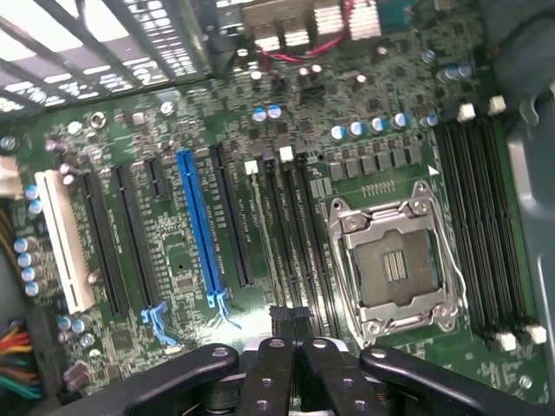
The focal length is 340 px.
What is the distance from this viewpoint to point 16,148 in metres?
0.210

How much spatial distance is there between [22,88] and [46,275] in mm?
111

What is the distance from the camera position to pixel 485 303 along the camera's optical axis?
22.4 centimetres

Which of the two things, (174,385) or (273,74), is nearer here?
(174,385)

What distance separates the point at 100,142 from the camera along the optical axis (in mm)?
212

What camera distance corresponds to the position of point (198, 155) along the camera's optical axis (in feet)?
0.707

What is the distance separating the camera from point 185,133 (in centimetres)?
21.5

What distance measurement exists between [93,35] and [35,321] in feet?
0.532

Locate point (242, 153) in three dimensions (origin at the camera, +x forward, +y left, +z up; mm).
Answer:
(217, 22, 37)

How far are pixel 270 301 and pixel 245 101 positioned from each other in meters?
0.129

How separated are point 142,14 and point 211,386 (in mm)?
136

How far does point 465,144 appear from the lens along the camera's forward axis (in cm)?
22.1

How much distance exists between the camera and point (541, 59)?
0.187m

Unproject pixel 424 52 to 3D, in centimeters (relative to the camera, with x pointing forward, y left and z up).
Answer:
(22.0, -9.6, 10.4)

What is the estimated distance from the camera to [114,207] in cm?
21.4

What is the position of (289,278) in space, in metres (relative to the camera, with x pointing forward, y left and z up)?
(0.219, -0.008, -0.043)

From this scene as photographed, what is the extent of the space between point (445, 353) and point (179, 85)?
9.76 inches

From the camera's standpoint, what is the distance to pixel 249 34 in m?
0.201

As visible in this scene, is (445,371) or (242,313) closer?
(445,371)

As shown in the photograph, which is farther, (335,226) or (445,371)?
(335,226)

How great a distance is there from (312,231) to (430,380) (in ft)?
0.444
